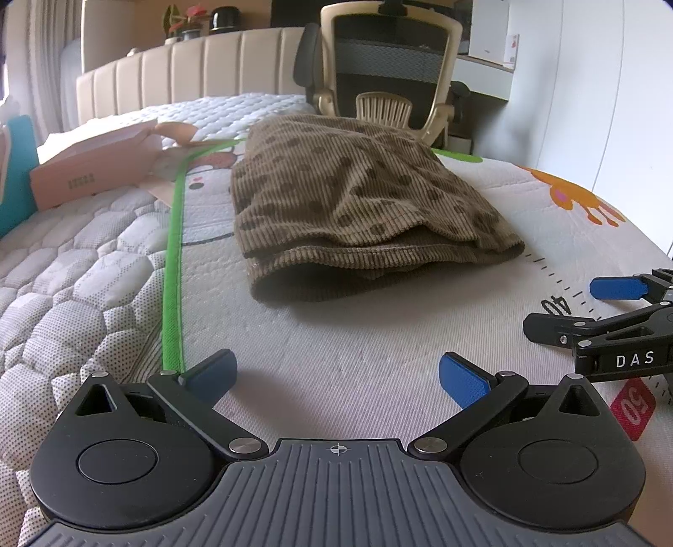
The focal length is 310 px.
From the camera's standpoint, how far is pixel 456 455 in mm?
59

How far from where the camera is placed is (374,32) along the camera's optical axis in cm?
80.1

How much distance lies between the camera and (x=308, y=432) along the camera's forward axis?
137mm

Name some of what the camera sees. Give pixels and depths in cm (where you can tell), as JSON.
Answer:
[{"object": "printed mat", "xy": [336, 337], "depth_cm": 18.3}, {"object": "green strip", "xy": [172, 260], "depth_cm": 21.9}, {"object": "brown dotted corduroy garment", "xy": [353, 205], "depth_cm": 22.0}, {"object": "quilted mattress", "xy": [62, 269]}, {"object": "pink cardboard box", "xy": [92, 172], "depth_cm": 31.1}]

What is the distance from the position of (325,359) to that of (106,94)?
6.167 feet

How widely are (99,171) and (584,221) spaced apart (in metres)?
0.662

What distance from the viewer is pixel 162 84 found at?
122.6 cm

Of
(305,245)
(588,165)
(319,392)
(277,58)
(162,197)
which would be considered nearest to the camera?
(319,392)

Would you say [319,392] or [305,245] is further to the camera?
[305,245]

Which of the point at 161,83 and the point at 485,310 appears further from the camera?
the point at 161,83

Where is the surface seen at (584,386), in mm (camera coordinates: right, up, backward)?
(73, -33, -69)

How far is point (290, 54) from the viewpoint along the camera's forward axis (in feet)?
3.818

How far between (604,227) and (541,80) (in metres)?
1.042

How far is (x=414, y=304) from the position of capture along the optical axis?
0.677ft

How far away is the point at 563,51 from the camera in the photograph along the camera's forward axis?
2.382ft

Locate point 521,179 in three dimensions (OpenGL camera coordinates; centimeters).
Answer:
(27.7, 14.5, -40.5)

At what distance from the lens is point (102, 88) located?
1.107m

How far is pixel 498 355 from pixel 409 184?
15.0 centimetres
